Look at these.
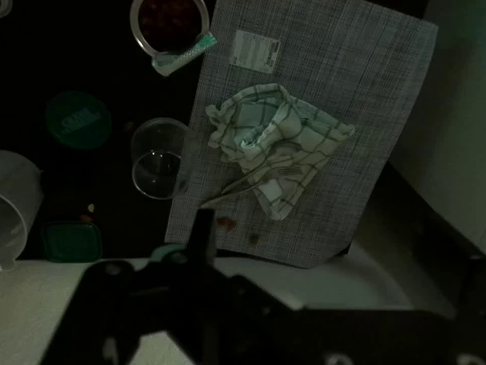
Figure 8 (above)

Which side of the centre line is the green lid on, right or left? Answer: left
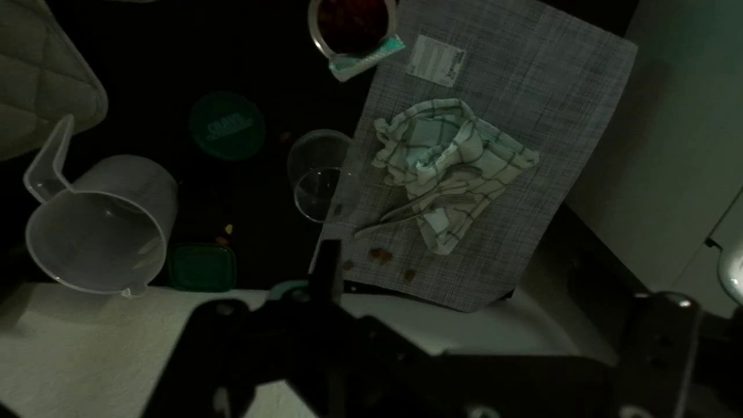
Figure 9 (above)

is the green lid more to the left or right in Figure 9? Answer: left
